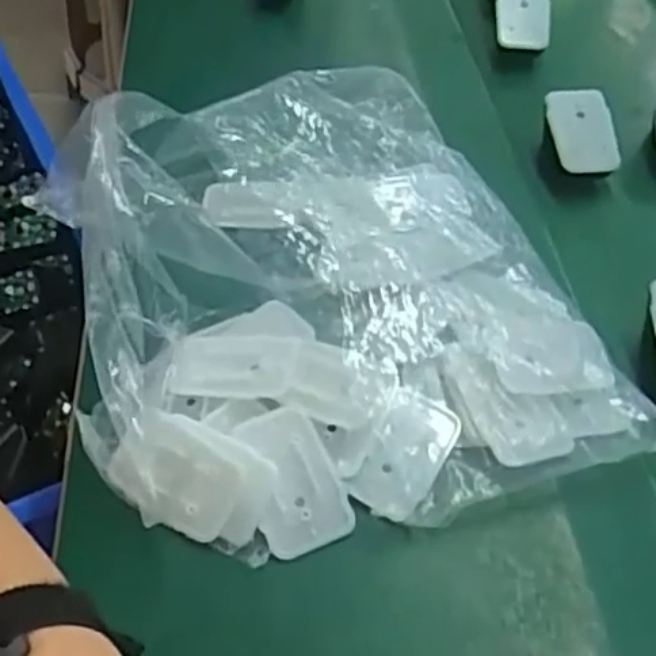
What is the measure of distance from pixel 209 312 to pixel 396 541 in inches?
7.04

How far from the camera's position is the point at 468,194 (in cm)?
50.5

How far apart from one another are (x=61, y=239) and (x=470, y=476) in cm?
43.0

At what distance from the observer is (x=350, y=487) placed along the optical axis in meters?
0.411

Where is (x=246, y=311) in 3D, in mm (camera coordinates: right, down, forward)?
(-49, -10, 491)

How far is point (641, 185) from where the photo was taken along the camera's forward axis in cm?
59.3

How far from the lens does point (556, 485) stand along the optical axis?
41.9cm

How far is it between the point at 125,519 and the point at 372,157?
25.7 cm

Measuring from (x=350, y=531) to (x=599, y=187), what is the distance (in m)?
0.328

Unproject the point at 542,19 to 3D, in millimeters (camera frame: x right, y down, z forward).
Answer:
(166, -238, 635)

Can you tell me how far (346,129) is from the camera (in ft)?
1.661

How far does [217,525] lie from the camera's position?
1.297 ft

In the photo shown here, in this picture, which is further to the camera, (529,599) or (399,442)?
(399,442)

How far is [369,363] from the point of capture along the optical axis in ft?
1.286

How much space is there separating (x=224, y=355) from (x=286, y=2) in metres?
0.547

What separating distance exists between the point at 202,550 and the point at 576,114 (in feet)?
1.224

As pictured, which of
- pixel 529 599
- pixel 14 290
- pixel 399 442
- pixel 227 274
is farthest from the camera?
pixel 14 290

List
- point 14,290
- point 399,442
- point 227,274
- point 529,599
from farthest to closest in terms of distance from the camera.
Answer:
point 14,290, point 227,274, point 399,442, point 529,599

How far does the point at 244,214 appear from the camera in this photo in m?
0.543

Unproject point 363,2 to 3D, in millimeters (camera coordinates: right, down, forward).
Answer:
(37, -333, 834)

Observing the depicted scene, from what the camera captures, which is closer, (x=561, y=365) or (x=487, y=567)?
(x=487, y=567)

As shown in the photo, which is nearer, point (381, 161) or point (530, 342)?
point (530, 342)

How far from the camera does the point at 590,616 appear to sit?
0.375m
